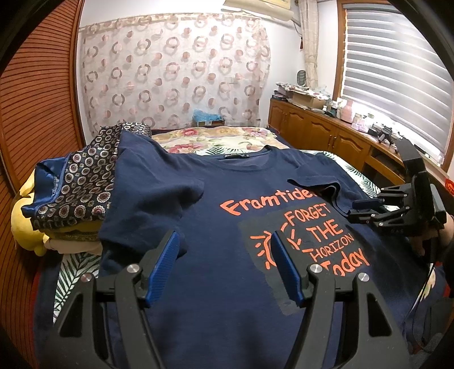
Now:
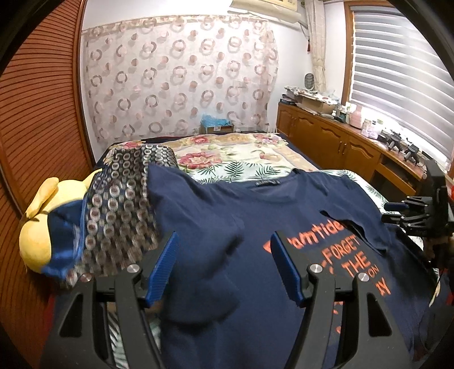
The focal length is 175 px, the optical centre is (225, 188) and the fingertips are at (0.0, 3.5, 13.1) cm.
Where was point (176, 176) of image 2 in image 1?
[145, 141]
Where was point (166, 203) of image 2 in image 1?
[127, 153]
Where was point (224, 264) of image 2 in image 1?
[177, 215]
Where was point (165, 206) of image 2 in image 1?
[126, 155]
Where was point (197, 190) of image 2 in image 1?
[164, 156]
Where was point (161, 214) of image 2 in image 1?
[121, 160]
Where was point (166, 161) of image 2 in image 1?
[140, 132]
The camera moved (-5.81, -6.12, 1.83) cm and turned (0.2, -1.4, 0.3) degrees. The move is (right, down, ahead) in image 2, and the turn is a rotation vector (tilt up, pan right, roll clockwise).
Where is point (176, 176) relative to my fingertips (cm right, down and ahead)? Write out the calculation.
In image 1: (145, 141)
Lens distortion: too large to triangulate
Depth ≈ 25.3 cm
Right of the camera ≈ -7.3 cm
Down from the camera ≈ -1.7 cm
Offset = (right, down, depth) - fingertips = (-7.3, -1.7, 25.3) - (0.0, 3.5, 13.1) = (-7.3, -5.2, 12.2) cm
Between the fingers? no
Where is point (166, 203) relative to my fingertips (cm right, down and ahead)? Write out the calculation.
In image 1: (127, 153)
Lens distortion: too large to triangulate
Depth ≈ 18.7 cm
Right of the camera ≈ -6.6 cm
Down from the camera ≈ 1.6 cm
Offset = (right, down, depth) - fingertips = (-6.6, 1.6, 18.7) - (0.0, 3.5, 13.1) = (-6.6, -1.9, 5.6) cm
Between the fingers? no
